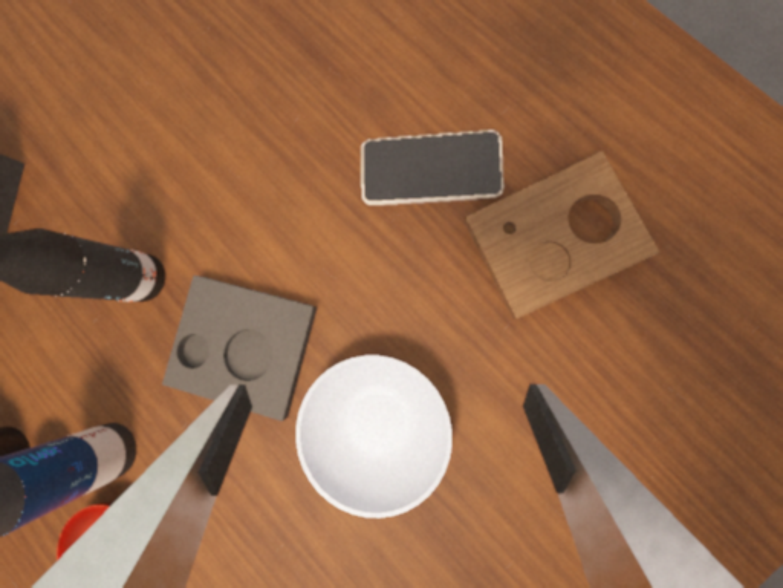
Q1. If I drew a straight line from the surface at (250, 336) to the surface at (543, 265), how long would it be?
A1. about 30.8cm

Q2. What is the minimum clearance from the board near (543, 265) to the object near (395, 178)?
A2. about 0.7cm

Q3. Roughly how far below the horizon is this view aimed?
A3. about 83 deg

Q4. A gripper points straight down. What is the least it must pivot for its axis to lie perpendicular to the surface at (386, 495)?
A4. about 54 deg

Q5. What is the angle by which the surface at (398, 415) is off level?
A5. about 0 deg

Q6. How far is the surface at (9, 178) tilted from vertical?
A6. about 0 deg

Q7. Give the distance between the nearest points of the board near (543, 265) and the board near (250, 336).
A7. about 17.7cm

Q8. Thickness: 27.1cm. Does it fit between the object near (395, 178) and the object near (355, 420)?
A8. no

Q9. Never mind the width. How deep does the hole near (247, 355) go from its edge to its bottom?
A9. about 0.8cm

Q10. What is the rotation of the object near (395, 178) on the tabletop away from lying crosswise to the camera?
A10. about 1 deg

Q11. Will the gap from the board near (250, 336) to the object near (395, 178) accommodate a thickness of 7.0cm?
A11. yes

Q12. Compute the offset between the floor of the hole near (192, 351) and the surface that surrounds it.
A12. about 1.2cm

